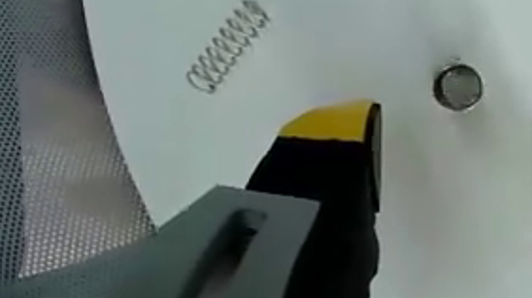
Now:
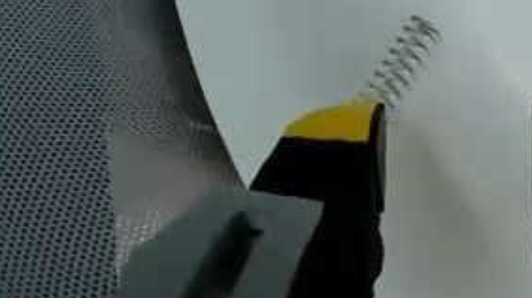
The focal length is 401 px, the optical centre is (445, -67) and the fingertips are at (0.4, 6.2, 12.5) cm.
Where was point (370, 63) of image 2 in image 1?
[205, 39]
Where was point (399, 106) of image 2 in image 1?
[226, 88]
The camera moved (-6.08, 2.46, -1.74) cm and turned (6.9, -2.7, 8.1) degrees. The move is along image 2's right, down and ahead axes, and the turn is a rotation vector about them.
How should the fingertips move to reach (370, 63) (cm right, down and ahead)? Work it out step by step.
Same point in image 1: (205, 39)
Lens distortion: too large to triangulate
Estimated depth ≈ 17.6 cm
Right of the camera ≈ -3.5 cm
Down from the camera ≈ 6.0 cm
From the fingertips = (right, down, depth) − fingertips = (-3.5, 6.0, 17.6) − (0.4, 6.2, 12.5) = (-3.9, -0.2, 5.1) cm
Between the fingers? no
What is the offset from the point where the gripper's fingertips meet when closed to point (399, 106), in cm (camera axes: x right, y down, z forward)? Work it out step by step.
Same point in image 1: (226, 88)
Lens distortion: too large to triangulate
Estimated depth ≈ 16.6 cm
Right of the camera ≈ -2.1 cm
Down from the camera ≈ 7.7 cm
From the fingertips = (right, down, depth) − fingertips = (-2.1, 7.7, 16.6) − (0.4, 6.2, 12.5) = (-2.5, 1.5, 4.1) cm
Between the fingers? no
